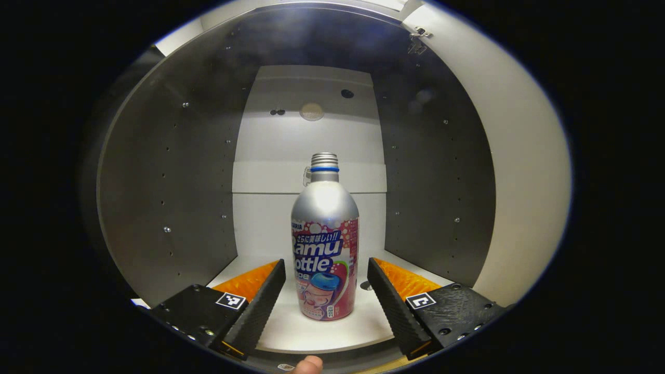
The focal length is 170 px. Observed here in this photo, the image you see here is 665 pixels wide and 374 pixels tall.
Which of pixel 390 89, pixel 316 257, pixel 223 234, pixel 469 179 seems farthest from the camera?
pixel 390 89

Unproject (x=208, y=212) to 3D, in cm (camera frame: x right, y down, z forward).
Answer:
(-18.4, 4.1, 19.9)

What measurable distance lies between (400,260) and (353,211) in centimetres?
24.1

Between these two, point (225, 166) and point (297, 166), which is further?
point (297, 166)

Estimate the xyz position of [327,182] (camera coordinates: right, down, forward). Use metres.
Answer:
(-0.003, -0.006, 0.136)

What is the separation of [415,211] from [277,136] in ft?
1.04

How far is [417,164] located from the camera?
9.82 inches

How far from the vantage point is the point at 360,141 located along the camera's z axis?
0.36 m

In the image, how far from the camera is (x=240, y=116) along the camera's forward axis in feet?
0.99

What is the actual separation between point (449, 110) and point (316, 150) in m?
0.26

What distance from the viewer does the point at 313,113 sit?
0.34 m

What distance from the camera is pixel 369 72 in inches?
15.46

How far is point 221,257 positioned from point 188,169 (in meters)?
0.18

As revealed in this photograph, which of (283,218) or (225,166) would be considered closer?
(225,166)

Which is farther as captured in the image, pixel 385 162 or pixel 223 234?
pixel 385 162

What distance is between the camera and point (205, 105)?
158 mm

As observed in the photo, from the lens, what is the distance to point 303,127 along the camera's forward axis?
33.8 centimetres

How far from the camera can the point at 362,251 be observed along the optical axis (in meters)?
0.35

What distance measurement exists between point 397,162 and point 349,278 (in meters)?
0.27

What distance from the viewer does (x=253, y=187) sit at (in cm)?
30.8

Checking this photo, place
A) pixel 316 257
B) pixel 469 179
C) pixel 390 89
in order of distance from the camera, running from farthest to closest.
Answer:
pixel 390 89 → pixel 469 179 → pixel 316 257

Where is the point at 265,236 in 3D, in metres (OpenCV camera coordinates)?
(-0.135, 0.111, 0.310)

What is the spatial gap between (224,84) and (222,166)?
17.1 centimetres
